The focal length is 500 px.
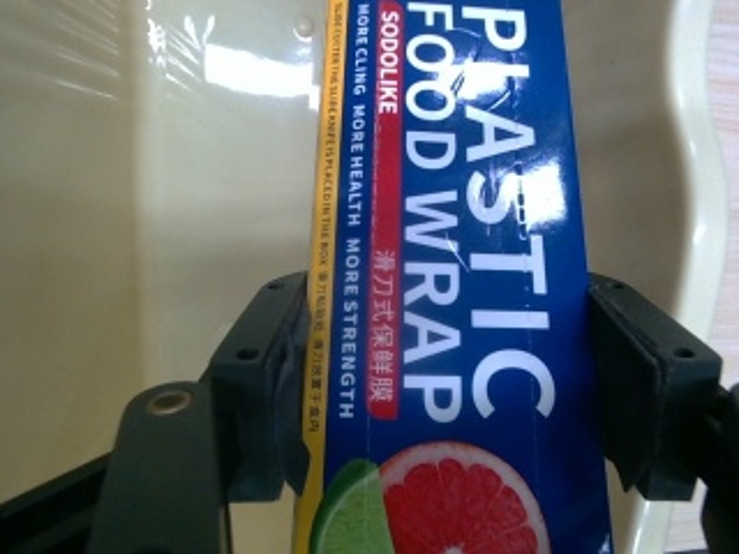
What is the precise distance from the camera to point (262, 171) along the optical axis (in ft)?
0.76

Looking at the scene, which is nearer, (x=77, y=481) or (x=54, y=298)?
(x=77, y=481)

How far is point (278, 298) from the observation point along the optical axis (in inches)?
3.50

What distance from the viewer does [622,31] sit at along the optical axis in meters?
0.12

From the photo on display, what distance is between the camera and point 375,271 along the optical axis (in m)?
0.09

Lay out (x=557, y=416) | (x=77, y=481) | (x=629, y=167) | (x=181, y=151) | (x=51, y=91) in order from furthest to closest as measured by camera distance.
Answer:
1. (x=181, y=151)
2. (x=51, y=91)
3. (x=629, y=167)
4. (x=557, y=416)
5. (x=77, y=481)

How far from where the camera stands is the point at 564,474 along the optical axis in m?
0.08

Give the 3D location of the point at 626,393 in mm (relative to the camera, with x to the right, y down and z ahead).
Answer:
(41, 19, 78)

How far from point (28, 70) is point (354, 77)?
9.9cm

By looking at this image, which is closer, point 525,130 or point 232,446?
point 232,446

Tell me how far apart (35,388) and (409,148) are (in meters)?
0.13

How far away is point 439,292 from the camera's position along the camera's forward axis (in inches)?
3.55

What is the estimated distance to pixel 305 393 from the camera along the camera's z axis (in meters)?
0.09

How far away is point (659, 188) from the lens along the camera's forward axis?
0.10 metres

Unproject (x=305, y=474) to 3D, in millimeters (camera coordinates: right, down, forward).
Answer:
(-10, 32, 82)

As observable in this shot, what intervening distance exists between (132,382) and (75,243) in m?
0.08

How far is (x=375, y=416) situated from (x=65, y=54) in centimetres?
15.5

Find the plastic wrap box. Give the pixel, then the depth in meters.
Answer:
[456, 287], 0.091 meters
